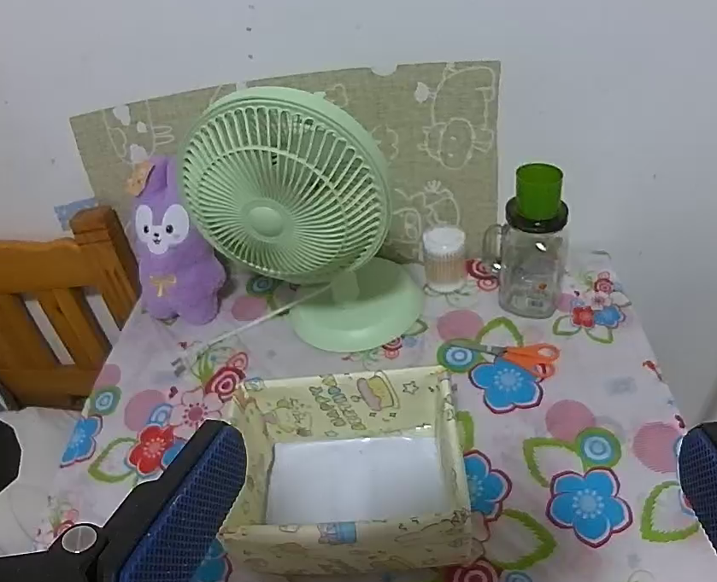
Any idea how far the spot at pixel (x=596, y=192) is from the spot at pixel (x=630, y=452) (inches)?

15.0

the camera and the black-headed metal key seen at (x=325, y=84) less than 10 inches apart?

not in this picture

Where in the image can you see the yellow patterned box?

(x=351, y=543)

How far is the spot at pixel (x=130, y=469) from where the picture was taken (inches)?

21.1

